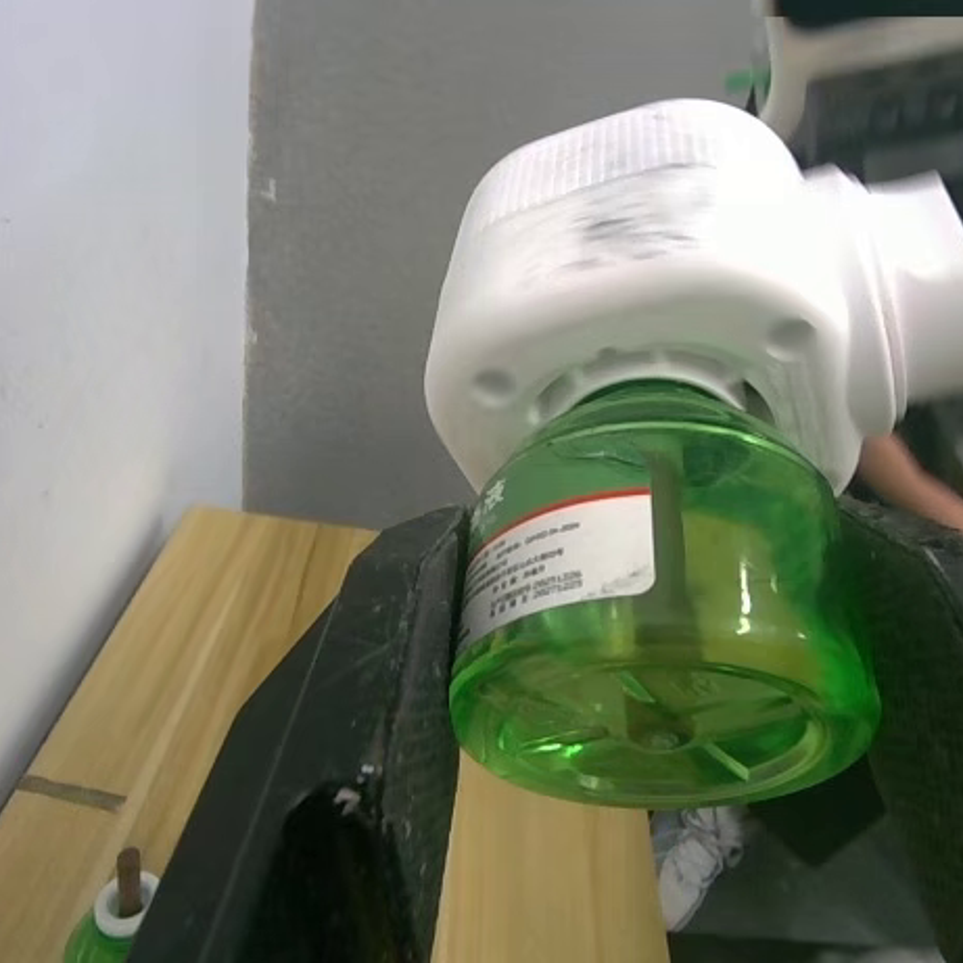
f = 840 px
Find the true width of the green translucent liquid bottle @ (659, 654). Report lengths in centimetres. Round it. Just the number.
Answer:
4
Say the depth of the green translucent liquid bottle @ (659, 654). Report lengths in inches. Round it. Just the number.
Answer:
3
